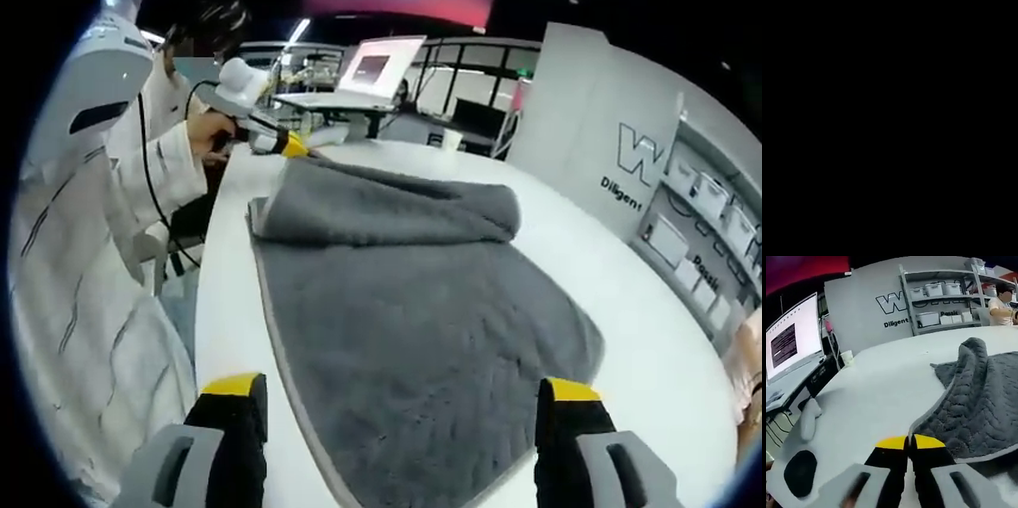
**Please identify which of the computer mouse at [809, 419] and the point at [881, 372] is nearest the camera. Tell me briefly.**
The computer mouse at [809, 419], by the look of it.

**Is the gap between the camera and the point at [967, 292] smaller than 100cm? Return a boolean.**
False

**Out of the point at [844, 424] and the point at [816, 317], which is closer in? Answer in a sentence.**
The point at [844, 424] is the nearer one.

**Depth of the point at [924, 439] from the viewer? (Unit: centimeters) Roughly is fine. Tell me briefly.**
9cm, roughly.

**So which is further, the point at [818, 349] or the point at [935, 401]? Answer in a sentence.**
It's the point at [818, 349].

